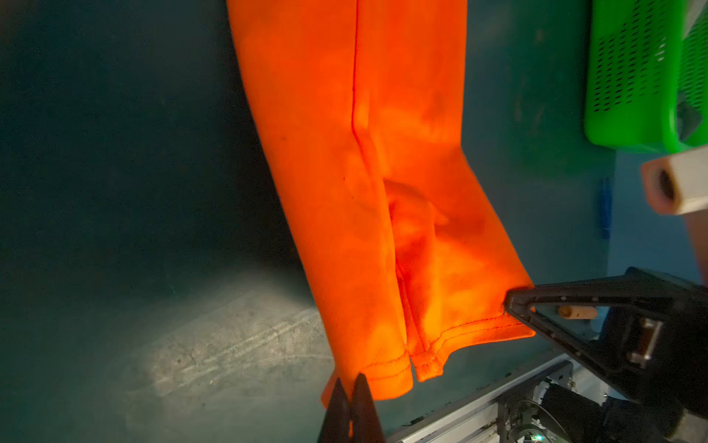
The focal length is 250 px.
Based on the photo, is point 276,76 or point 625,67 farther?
point 625,67

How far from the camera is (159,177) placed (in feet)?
0.488

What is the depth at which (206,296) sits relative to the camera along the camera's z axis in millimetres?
165

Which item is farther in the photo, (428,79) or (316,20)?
(428,79)

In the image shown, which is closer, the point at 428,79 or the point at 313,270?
the point at 313,270

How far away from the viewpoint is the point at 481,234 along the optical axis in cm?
18.9

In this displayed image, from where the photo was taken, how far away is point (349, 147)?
0.150m

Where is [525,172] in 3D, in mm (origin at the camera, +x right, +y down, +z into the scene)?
(231, -72, 325)

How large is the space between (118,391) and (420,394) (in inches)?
10.08

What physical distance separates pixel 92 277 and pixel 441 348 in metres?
0.212

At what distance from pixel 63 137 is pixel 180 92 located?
0.199ft

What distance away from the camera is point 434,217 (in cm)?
19.4

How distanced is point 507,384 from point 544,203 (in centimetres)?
24.2

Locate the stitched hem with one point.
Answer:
(386, 374)

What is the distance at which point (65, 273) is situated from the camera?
133 mm

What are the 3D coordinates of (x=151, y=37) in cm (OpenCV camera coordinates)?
(-11.5, -10.5, 14.2)

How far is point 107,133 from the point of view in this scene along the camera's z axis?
13.7 centimetres

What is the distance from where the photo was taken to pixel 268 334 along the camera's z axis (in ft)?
0.608
